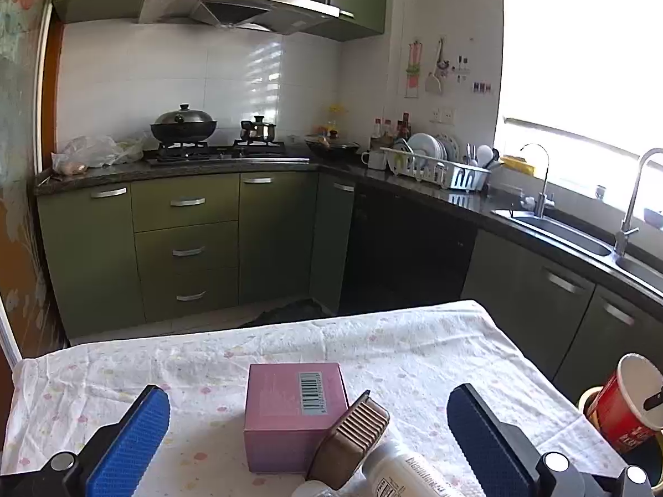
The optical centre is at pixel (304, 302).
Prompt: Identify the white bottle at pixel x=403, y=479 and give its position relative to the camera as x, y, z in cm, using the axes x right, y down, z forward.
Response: (6.8, 12.4, 20.1)

